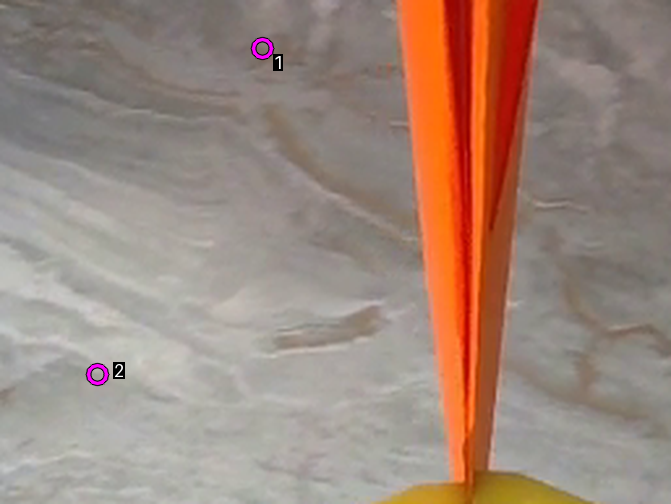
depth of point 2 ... 233 mm.
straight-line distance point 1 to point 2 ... 80 mm.
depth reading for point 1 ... 224 mm.
